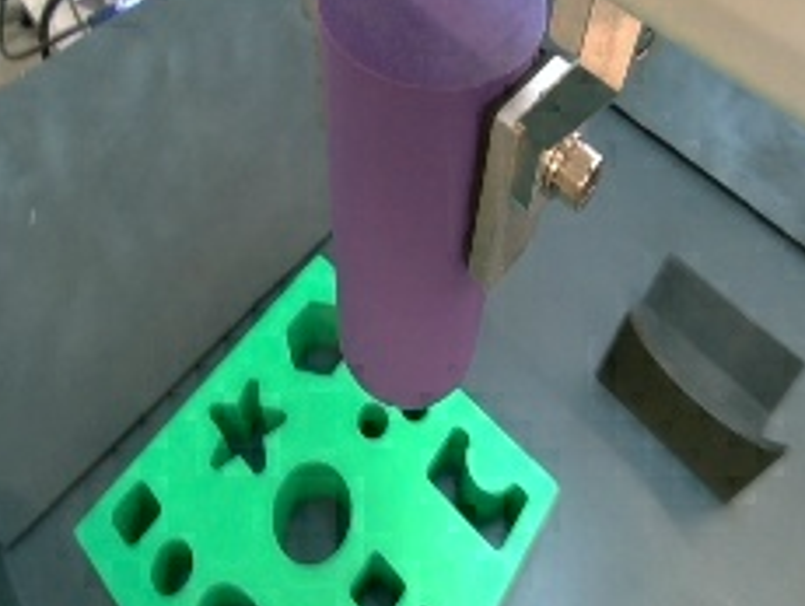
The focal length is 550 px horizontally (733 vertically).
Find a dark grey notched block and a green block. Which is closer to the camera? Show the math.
Dark grey notched block: pixel (705, 376), depth: about 45.7 cm
Green block: pixel (313, 516), depth: about 39.6 cm
Depths: 39.6 < 45.7
Closer: green block
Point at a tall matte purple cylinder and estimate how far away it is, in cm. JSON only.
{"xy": [411, 152], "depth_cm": 11.2}
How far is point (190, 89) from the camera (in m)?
0.439
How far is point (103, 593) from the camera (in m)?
0.378
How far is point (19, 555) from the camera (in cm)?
38.8
